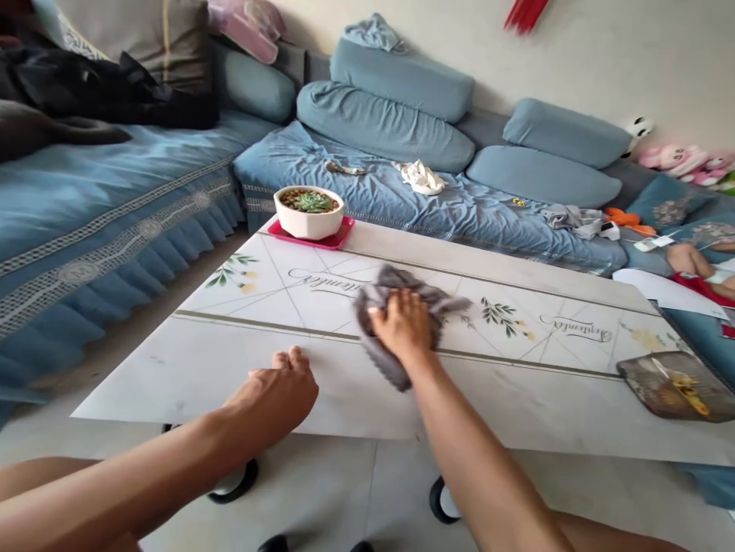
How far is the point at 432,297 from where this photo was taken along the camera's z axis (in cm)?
51.2

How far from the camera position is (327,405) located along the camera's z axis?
349mm

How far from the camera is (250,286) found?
483 mm

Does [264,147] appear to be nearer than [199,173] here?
No

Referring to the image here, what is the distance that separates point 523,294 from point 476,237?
0.48m

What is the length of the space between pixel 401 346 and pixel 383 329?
2.03 inches

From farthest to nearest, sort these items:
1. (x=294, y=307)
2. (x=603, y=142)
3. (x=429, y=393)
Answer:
(x=603, y=142) → (x=294, y=307) → (x=429, y=393)

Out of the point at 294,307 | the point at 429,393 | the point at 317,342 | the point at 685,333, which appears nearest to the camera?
the point at 429,393

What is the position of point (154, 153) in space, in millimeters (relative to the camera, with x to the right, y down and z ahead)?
(-619, -481, 802)

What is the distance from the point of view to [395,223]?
0.99 metres

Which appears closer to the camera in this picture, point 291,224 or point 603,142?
point 291,224

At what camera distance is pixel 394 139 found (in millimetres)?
1112

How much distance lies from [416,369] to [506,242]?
2.979 ft

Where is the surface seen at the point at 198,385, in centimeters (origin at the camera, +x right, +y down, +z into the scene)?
(-22.6, 19.8, 36.6)

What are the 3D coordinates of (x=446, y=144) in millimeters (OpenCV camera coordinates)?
(393, -858, 1125)

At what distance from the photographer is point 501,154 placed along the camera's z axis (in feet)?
3.83

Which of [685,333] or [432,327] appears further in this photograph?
[685,333]

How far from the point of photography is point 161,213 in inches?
29.70

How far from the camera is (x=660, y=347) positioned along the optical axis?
0.55m

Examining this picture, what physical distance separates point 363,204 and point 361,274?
0.55m

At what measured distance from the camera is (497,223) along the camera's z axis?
955 millimetres

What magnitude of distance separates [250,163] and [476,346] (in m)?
1.08

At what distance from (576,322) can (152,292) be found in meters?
1.21
